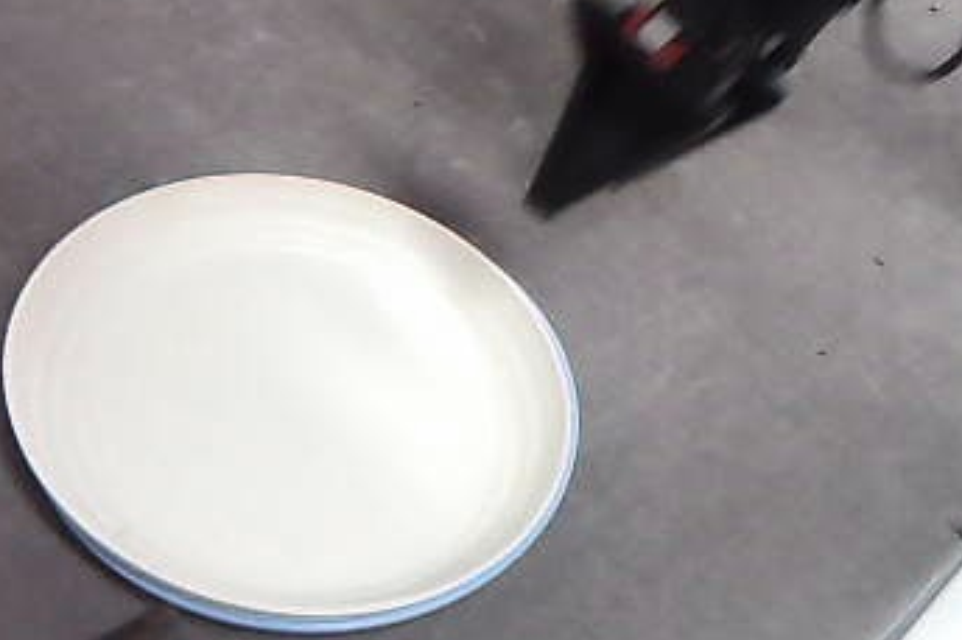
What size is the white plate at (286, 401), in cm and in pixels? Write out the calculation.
True size ≈ 20.7 cm
Edges: (6, 403), (574, 403)
Apparent size = 574 − 6 = 568 px
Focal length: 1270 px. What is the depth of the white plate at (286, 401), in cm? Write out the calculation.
Distance = focal length × true size / apparent size = 1270 × 20.7 / 568 = 46.3 cm
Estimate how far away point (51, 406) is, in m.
0.456
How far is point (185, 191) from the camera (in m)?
0.521
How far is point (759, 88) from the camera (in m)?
0.504
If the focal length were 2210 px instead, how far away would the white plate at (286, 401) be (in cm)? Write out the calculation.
Distance = focal length × true size / apparent size = 2210 × 20.7 / 568 = 80.5 cm
